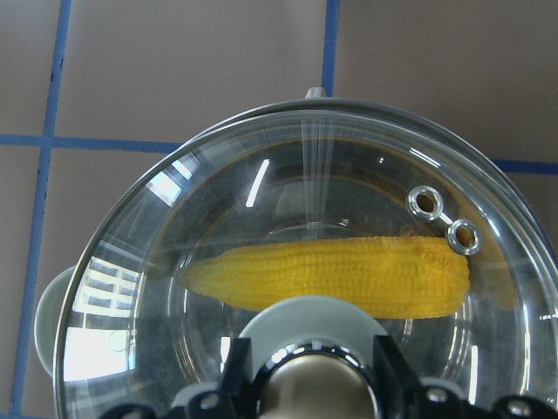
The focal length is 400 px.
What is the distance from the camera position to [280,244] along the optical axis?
0.841ft

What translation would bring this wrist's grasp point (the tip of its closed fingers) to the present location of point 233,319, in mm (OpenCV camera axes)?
(-47, 19, 124)

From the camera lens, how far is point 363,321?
6.11 inches

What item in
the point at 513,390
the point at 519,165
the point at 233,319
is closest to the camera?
the point at 513,390

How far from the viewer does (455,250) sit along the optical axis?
0.240 metres

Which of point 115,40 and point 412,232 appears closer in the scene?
point 412,232

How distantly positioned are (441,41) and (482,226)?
203 mm

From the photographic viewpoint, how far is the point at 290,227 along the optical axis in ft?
0.934

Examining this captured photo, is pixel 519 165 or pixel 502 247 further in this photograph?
pixel 519 165

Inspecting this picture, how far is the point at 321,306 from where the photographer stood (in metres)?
0.156

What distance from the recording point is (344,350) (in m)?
0.137

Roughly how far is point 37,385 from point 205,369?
178 millimetres

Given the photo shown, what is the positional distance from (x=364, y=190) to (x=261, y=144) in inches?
3.04

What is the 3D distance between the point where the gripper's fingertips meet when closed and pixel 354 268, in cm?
8.7

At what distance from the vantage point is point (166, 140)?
0.351 meters

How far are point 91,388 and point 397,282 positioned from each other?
6.74 inches

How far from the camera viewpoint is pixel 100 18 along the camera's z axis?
1.199 ft

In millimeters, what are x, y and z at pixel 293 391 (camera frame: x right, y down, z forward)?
(3, 60, 131)

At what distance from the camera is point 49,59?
0.364 meters

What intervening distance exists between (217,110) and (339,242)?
17.2 centimetres

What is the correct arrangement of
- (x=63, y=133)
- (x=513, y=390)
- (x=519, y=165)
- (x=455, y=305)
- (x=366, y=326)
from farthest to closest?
(x=63, y=133) → (x=519, y=165) → (x=455, y=305) → (x=513, y=390) → (x=366, y=326)

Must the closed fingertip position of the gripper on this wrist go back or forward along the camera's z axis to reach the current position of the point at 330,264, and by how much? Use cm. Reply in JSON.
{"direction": "forward", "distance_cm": 8.1}

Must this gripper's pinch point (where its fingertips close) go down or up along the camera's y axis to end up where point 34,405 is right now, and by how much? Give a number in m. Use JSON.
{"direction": "down", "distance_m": 0.106}

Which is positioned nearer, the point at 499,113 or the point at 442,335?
the point at 442,335

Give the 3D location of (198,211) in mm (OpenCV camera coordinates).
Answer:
(-51, 3, 240)

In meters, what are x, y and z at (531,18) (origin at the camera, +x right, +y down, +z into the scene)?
(0.213, -0.162, 0.344)

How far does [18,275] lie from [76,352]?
0.647 ft
